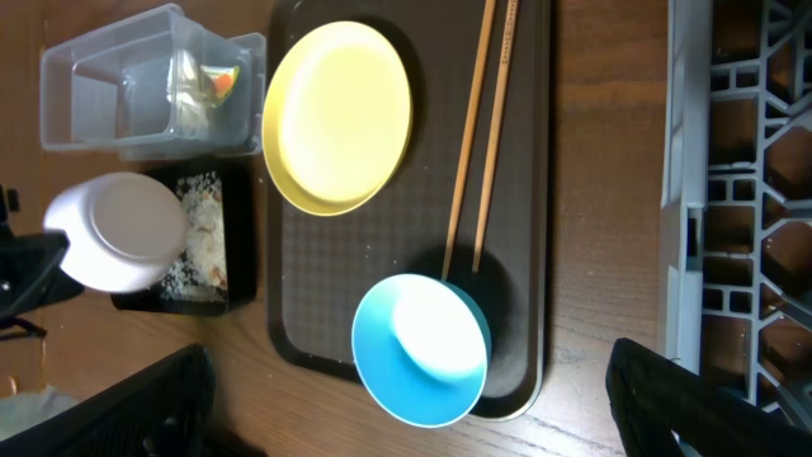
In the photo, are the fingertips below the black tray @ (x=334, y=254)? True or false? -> true
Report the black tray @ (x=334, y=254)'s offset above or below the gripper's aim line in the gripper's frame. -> down by 12.7 cm
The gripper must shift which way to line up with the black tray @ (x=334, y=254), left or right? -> left
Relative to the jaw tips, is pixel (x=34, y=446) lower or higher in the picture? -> lower
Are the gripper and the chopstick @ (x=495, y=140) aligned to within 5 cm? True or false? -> false
